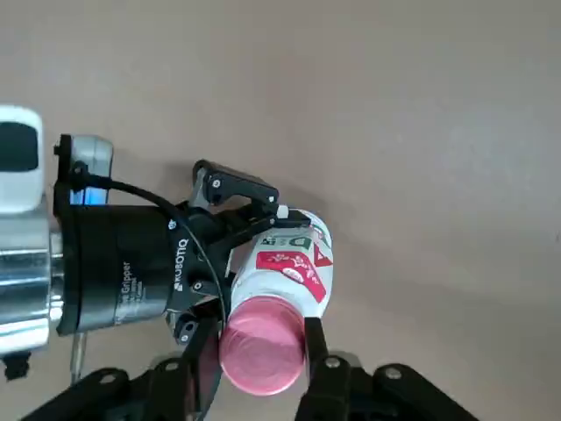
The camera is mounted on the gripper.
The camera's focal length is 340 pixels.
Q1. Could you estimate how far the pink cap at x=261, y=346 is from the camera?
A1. 148 millimetres

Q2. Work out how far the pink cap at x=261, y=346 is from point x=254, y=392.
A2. 21 millimetres

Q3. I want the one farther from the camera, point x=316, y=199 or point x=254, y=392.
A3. Point x=316, y=199

